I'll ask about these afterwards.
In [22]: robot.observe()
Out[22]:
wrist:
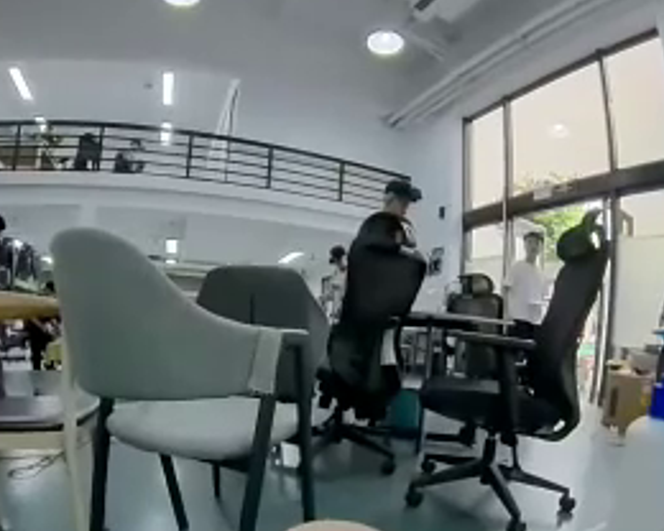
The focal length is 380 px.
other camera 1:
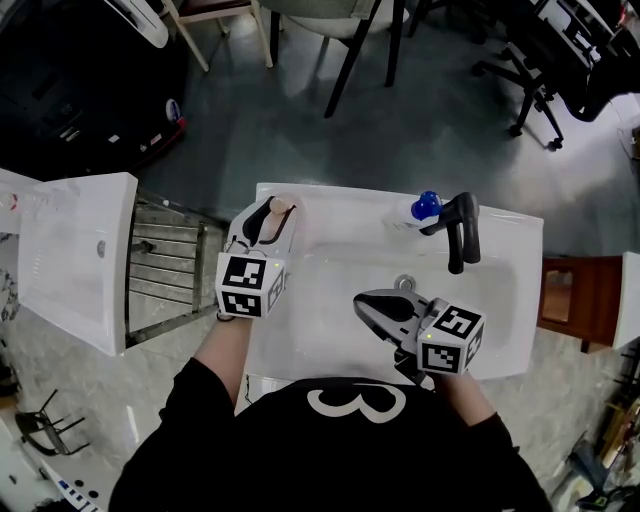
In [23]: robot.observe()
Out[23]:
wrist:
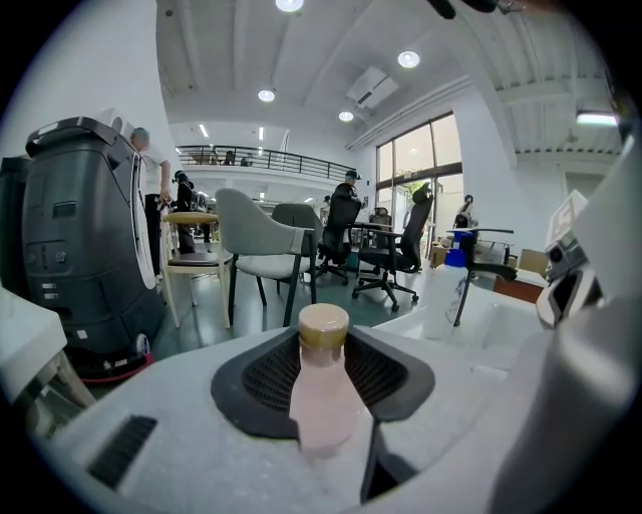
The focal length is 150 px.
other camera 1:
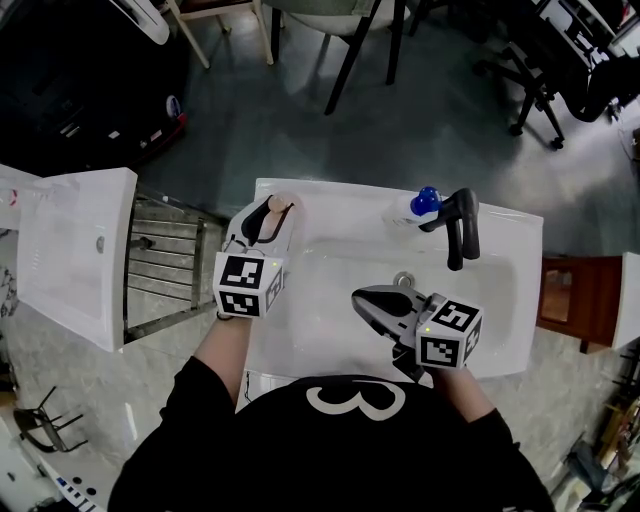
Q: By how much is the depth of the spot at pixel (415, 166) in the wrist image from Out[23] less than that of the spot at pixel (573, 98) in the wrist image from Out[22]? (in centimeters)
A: 78 centimetres
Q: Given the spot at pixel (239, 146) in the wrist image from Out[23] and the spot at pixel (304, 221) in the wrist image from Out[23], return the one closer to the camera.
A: the spot at pixel (304, 221) in the wrist image from Out[23]
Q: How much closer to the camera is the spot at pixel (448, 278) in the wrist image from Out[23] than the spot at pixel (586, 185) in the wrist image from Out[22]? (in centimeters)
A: 446 centimetres
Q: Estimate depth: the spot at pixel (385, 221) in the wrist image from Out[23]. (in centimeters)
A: 272 centimetres
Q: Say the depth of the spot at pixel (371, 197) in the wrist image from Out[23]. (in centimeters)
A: 595 centimetres
